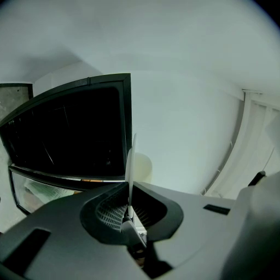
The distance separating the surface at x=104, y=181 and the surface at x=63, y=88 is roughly 0.354 m.
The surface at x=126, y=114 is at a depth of 0.221 m.
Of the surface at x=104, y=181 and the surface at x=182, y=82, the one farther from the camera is the surface at x=182, y=82.
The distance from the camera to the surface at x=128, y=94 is 0.199 m.
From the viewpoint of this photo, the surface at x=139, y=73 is 0.525 m away.
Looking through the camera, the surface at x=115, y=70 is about 0.483 m away.
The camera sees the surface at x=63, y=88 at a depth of 0.147 m.
